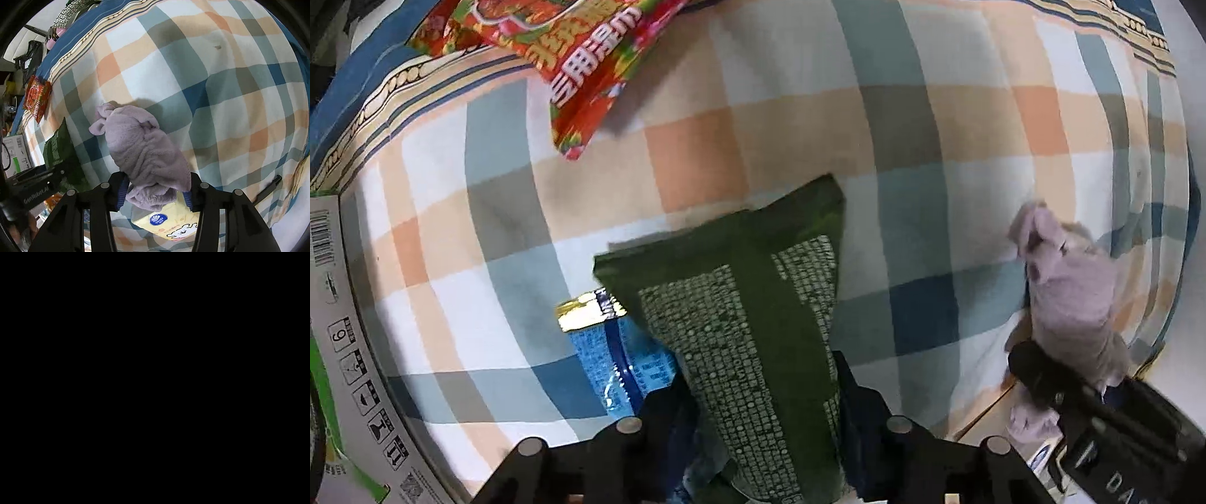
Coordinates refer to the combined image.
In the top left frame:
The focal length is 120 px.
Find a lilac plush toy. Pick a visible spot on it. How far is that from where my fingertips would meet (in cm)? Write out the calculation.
Where the fingertips would meet: pixel (154, 164), depth ≈ 12.9 cm
Lilac plush toy: pixel (143, 151), depth ≈ 9.1 cm
Forward = object depth − fingertip depth = 9.1 − 12.9 = -3.8 cm
Right of the fingertips ≈ -0.9 cm
Down from the fingertips ≈ -2.1 cm
Straight-line distance = √(forward² + right² + down²) = √((-3.8)² + (-0.9)² + (-2.1)²) = 4.4 cm
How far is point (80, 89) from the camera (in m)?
0.12
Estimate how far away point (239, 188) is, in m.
0.12
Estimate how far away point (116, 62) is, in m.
0.10
